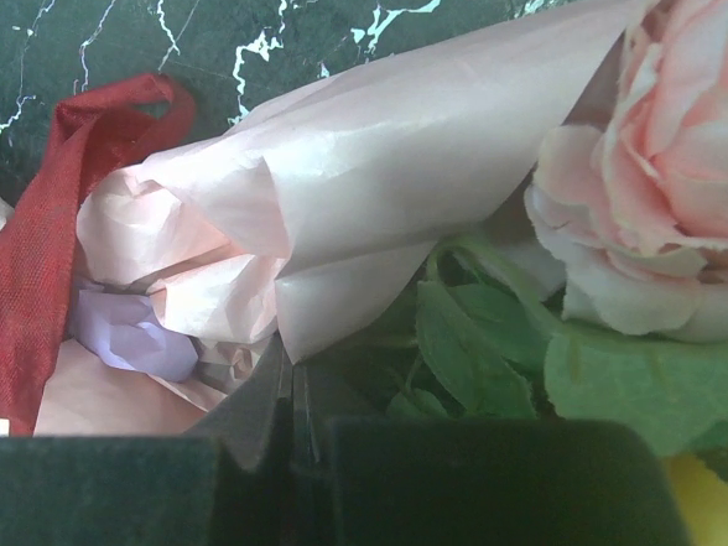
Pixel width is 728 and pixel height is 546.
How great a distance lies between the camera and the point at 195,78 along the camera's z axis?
0.463ft

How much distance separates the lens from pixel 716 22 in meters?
0.065

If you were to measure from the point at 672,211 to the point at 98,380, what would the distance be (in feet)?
0.423

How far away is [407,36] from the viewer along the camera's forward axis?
125mm

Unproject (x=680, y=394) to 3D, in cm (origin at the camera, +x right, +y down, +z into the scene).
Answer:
(4.0, 1.5, 7.3)

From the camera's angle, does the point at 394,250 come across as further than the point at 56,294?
No

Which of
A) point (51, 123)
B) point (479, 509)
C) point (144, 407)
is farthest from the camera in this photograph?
point (51, 123)

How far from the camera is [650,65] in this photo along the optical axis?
68 mm

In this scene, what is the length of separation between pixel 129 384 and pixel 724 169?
132 mm

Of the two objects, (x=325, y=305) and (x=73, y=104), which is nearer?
(x=325, y=305)

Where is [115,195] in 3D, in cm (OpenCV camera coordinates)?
(-5.9, -1.9, 12.1)

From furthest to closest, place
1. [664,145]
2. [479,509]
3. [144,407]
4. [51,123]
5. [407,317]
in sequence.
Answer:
[51,123] > [144,407] > [407,317] > [664,145] > [479,509]

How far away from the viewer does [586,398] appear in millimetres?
77

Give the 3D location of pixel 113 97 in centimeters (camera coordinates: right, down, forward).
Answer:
(-7.0, -4.9, 14.2)

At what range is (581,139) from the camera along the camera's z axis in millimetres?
73

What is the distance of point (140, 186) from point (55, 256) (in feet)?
0.085

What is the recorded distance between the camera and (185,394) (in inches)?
5.50

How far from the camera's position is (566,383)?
0.079 meters

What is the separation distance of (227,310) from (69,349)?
0.149ft

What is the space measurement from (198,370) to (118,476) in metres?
0.118

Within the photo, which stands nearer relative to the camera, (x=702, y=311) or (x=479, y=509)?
(x=479, y=509)

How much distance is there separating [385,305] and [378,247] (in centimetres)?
1.7

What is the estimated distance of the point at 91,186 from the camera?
121mm
